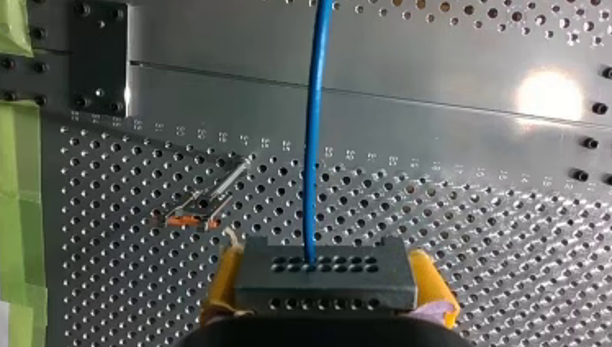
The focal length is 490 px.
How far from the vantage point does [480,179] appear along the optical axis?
449mm

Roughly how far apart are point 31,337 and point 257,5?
423 mm

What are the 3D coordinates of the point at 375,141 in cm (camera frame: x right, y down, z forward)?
(6.4, -2.9, 45.0)

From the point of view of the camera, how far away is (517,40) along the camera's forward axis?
417 millimetres

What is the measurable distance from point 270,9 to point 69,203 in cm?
27.2

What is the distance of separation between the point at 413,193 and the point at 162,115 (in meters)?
0.244

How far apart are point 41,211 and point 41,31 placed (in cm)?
17.3

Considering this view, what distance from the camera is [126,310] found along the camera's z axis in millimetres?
517

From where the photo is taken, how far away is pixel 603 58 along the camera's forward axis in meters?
0.415

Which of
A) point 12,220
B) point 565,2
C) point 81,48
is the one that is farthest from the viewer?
point 12,220

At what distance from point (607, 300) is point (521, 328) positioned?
0.279 ft

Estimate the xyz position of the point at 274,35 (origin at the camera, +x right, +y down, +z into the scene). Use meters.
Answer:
(-0.028, -0.120, 0.436)

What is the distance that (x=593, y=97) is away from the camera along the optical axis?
1.387 feet

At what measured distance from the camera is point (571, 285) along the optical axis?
0.467m

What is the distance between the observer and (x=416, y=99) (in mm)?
437

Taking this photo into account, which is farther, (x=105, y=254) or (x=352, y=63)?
(x=105, y=254)

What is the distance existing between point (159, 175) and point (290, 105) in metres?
0.146

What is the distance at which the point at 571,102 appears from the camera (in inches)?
16.75

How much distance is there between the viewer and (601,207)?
0.445 metres

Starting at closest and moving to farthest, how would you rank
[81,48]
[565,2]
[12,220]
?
[565,2] < [81,48] < [12,220]

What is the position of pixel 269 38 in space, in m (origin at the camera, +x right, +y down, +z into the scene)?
(-0.032, -0.118, 0.437)

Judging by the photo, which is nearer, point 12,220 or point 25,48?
point 25,48

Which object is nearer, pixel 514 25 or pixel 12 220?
pixel 514 25
